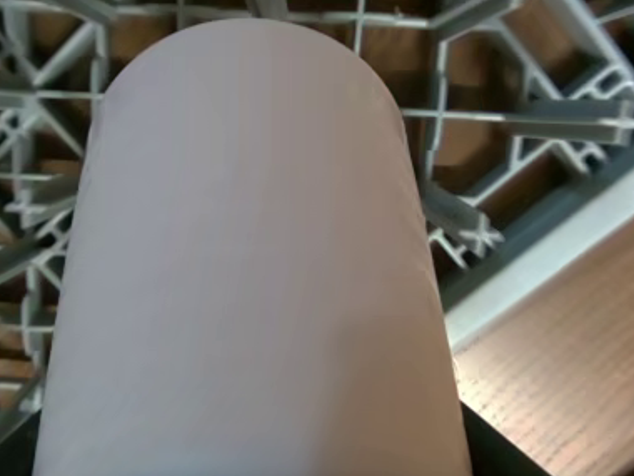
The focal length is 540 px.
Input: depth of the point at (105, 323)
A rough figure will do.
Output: 3 inches
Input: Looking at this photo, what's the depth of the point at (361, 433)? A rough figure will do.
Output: 3 inches
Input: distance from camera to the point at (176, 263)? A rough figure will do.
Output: 3 inches
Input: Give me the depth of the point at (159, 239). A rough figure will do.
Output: 3 inches
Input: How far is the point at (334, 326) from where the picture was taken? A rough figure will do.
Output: 3 inches
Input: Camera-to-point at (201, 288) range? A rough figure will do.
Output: 3 inches
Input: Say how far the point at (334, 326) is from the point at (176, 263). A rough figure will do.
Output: 1 inch
